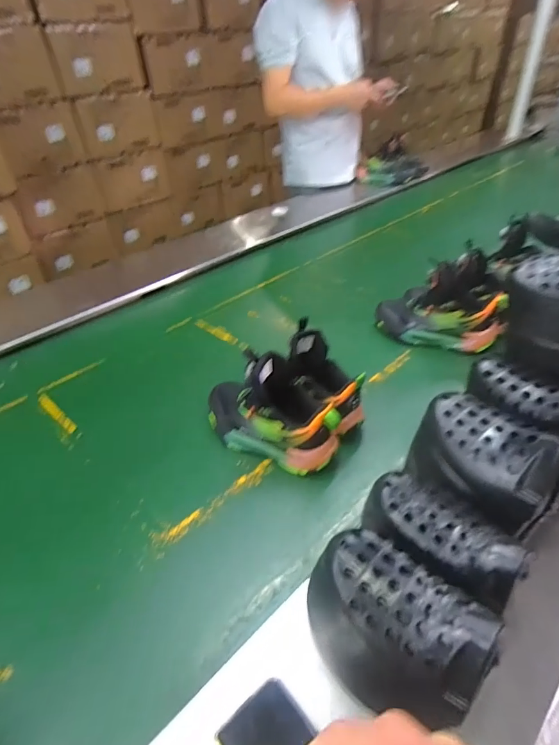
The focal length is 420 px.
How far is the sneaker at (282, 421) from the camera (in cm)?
63.3
